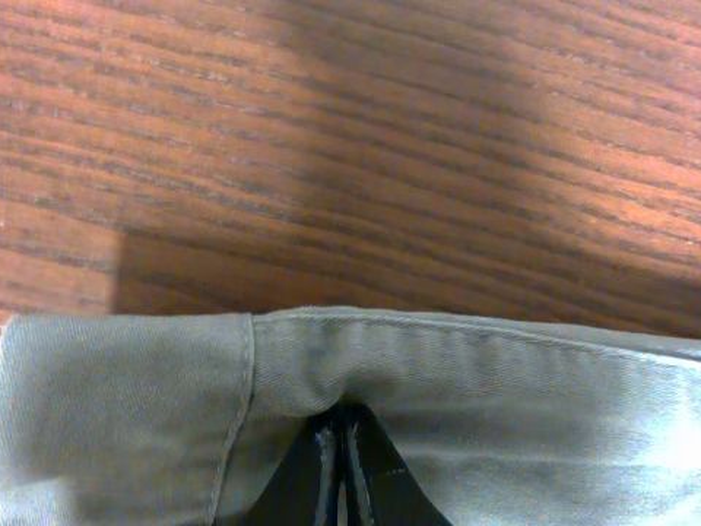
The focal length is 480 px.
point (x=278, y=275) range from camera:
4.2 in.
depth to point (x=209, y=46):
4.2 in.
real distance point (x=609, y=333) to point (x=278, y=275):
3.1 in.
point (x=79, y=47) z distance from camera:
4.1 in.
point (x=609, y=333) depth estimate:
4.4 in.
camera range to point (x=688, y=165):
4.8 in.
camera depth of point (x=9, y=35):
4.0 in.
